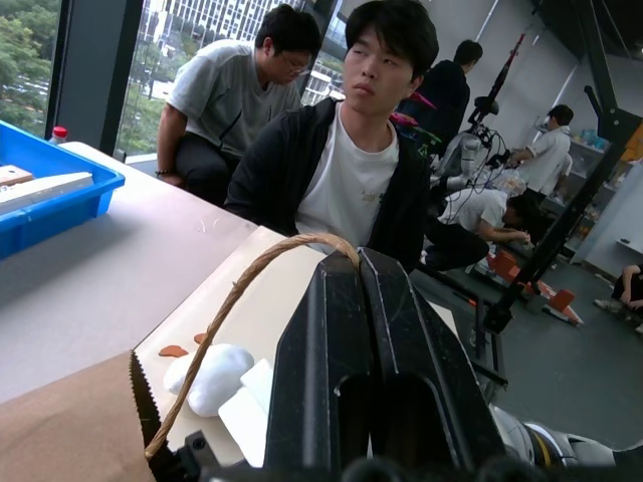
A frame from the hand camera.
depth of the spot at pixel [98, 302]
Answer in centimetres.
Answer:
42 cm
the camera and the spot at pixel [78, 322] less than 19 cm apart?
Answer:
no
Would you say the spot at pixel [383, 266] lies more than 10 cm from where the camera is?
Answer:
no
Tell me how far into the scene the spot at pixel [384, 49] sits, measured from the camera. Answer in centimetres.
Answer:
76 cm
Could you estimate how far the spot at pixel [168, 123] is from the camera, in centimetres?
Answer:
132 cm
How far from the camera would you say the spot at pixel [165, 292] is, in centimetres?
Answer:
47 cm
